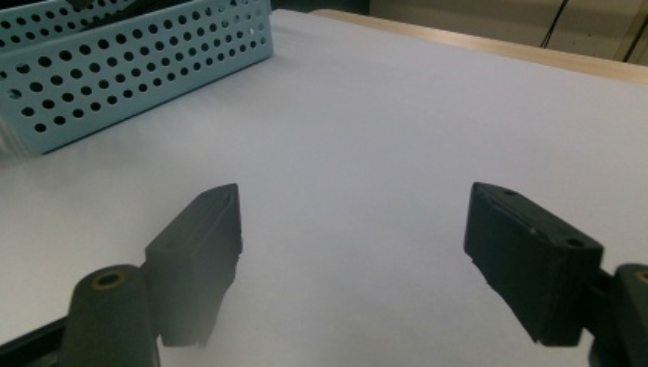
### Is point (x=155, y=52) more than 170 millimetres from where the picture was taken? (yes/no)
yes

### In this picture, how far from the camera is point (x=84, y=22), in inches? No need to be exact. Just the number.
17

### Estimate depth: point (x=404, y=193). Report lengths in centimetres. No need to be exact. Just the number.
22

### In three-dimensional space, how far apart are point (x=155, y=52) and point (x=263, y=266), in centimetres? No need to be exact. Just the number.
24

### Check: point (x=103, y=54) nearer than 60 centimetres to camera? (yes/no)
yes

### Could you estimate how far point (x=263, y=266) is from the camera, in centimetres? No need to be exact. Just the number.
19

